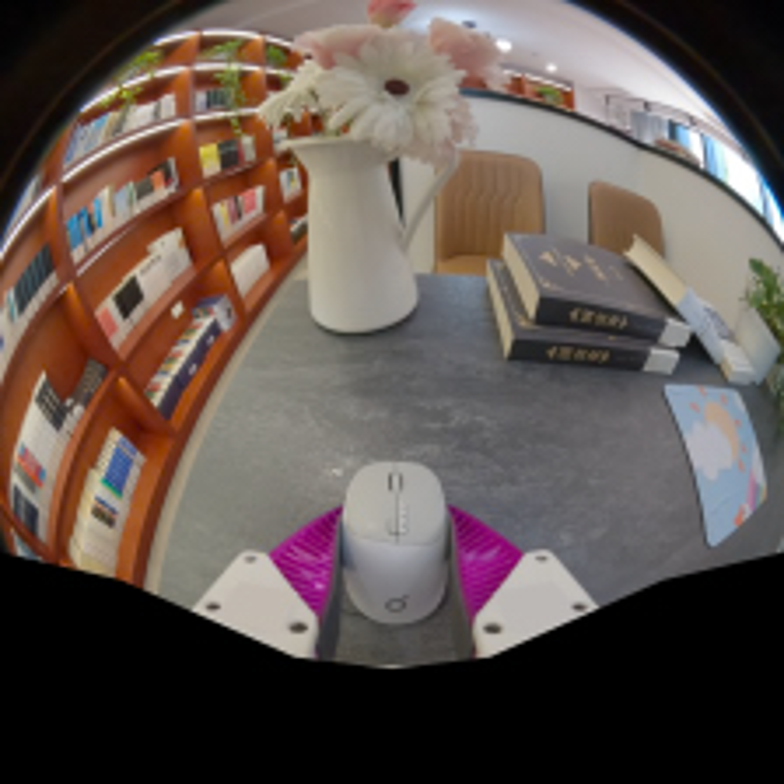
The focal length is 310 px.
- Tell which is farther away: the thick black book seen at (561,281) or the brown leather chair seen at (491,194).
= brown leather chair
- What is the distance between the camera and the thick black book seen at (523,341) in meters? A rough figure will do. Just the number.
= 0.26
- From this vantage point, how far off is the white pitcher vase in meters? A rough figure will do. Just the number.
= 0.28
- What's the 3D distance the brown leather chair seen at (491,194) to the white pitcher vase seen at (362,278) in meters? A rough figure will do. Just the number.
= 0.95
